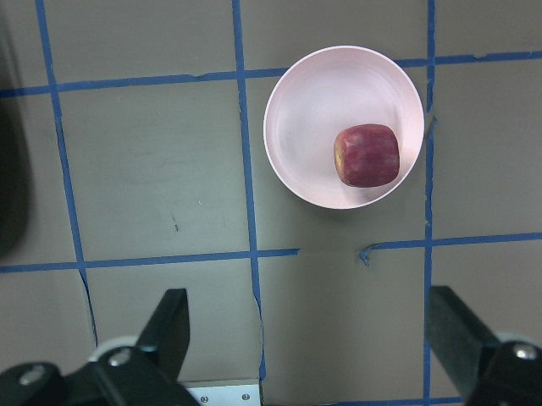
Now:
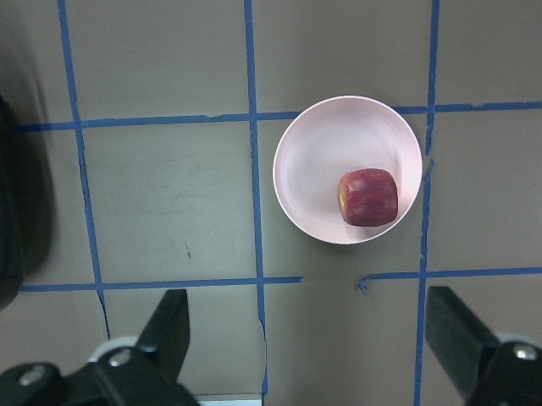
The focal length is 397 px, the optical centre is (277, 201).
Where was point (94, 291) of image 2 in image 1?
[76, 270]
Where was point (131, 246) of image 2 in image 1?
[114, 220]
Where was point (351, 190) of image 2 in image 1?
[347, 145]
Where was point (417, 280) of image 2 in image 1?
[422, 249]
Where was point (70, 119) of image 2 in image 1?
[46, 83]
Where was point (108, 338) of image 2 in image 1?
[93, 322]
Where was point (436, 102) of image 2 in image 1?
[436, 54]
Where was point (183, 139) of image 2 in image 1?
[166, 100]
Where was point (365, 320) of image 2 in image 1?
[368, 294]
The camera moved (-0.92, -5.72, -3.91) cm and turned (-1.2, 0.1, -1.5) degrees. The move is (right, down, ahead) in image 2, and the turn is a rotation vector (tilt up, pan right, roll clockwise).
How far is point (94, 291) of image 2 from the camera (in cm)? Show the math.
Same point in image 1: (76, 270)
Lens distortion: small
Without the rotation = (76, 270) rotated by (1.2, -0.1, 1.5) degrees = (74, 256)
Disparity in y = 256 - 291 = -35 px
Pixels from centre = 256 - 201 = 55 px
Depth = (focal length * move down - pixels from centre * move ahead) / disparity = (397 * (-5.72) - 55 * (-3.91)) / (-35) = (-2270.84 - (-215.05)) / (-35) = -2055.79 / (-35) = 58.7 cm
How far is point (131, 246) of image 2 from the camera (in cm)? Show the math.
Same point in image 1: (114, 220)
Lens distortion: small
Without the rotation = (114, 220) rotated by (1.2, -0.1, 1.5) degrees = (113, 207)
Disparity in y = 207 - 246 = -39 px
Pixels from centre = 207 - 201 = 6 px
Depth = (focal length * move down - pixels from centre * move ahead) / disparity = (397 * (-5.72) - 6 * (-3.91)) / (-39) = (-2270.84 - (-23.46)) / (-39) = -2247.38 / (-39) = 57.6 cm
